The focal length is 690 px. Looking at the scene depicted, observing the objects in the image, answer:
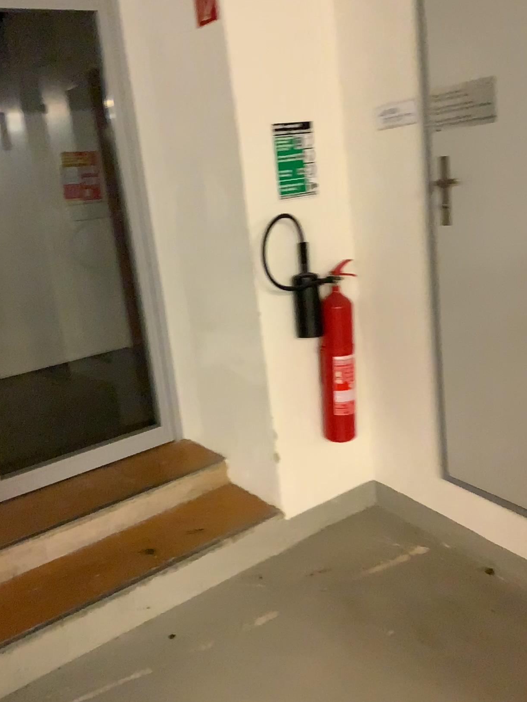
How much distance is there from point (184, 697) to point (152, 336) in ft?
5.37

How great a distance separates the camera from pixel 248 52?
2.48 m

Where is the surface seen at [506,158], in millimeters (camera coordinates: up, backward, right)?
(579, -2068, 734)

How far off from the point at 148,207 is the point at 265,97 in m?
0.83

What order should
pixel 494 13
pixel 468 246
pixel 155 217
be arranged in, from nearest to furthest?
pixel 494 13
pixel 468 246
pixel 155 217

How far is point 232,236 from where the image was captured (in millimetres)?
2670

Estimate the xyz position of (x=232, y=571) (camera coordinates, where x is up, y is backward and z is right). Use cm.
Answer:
(-87, -271, -12)

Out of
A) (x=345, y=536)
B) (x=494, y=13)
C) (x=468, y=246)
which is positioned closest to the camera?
(x=494, y=13)

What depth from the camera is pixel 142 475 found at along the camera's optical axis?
3062 mm

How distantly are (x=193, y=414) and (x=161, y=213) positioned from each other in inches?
37.6

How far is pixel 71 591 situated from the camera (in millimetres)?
2422

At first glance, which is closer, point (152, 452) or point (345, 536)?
point (345, 536)

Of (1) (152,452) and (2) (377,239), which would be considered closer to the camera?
(2) (377,239)

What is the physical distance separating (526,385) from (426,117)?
958mm

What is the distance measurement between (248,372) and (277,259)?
1.56 feet

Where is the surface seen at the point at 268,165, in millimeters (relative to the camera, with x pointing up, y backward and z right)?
(706, -2597, 18)

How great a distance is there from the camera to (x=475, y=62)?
6.87 ft

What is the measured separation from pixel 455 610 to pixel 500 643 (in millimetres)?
196

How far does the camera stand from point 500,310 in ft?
7.31

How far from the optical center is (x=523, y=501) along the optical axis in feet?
7.68

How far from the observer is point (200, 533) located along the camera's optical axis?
8.99 feet

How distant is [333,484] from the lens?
9.91 feet

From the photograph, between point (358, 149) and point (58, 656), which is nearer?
point (58, 656)
